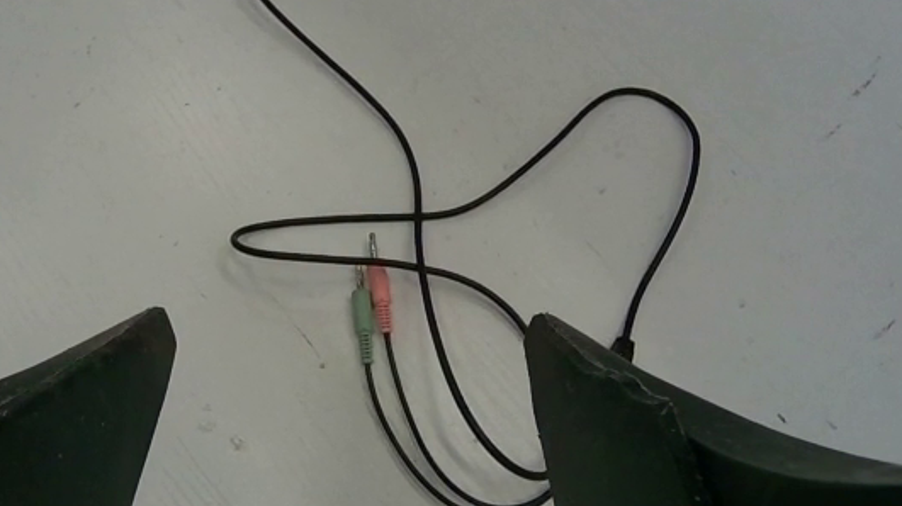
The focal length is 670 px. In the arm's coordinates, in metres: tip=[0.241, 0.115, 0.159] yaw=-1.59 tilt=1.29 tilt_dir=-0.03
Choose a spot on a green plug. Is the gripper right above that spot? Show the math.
Green plug: pixel (367, 326)
Where the gripper would land: (347, 429)
Gap right in the picture ≈ 0.008 m
Gap up in the picture ≈ 0.042 m
Picture right, in the arm's axes = (cos(yaw), sin(yaw)) = (cos(-1.59), sin(-1.59)) = (-0.019, -1.000)
Picture up, in the arm's axes = (-sin(yaw), cos(yaw)) = (1.000, -0.019)
Move = gap right × picture right + gap up × picture up = 0.008 × (-0.019, -1.000) + 0.042 × (1.000, -0.019) = (0.042, -0.009) m
Goal = tip + move = (0.241, 0.115) + (0.042, -0.009) = (0.283, 0.106) m
Distance to move = √(0.042² + (-0.009)²) = 0.043 m
Lined up (within 0.02 m)? 0.043 ≥ 0.02, so no
